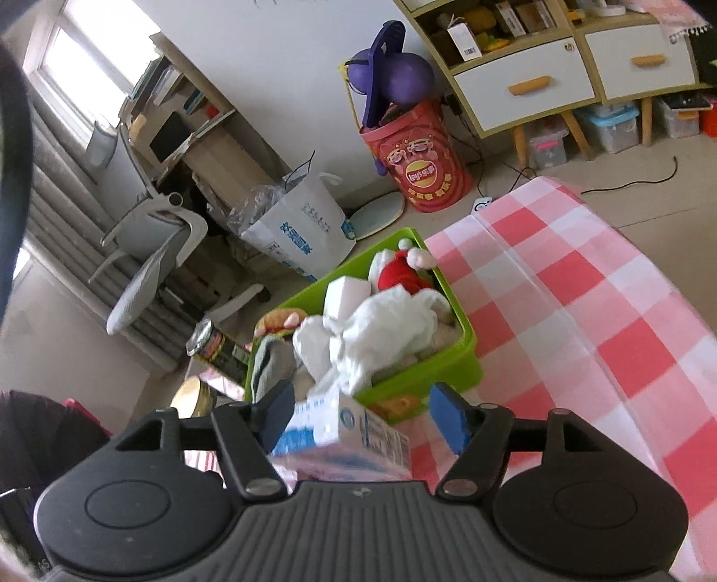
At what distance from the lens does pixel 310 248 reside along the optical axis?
1.17m

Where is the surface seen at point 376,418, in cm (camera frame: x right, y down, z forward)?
(1.1, 8.5, 25.3)

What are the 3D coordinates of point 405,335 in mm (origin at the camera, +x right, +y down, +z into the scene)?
(34, 20, 257)

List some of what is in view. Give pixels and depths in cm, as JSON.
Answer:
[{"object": "white cloth", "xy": [376, 333], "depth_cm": 25.3}, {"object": "blue-and-white carton", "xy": [350, 436], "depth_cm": 21.2}]

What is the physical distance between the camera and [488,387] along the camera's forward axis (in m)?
0.28

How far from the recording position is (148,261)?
1.12 metres

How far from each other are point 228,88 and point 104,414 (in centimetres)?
170.1

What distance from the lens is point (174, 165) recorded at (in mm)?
1066

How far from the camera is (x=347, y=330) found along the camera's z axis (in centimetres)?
26.7

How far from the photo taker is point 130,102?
1100mm

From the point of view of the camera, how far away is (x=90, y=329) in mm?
1333

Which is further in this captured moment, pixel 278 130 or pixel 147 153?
pixel 147 153

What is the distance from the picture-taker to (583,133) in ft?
2.45

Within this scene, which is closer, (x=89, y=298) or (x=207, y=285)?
(x=89, y=298)

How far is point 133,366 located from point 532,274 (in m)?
1.93

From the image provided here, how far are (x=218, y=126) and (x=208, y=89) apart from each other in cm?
18.0

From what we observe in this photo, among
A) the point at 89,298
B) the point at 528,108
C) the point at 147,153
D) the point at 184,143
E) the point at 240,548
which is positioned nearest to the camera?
the point at 240,548

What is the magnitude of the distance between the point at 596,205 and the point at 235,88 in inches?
52.49
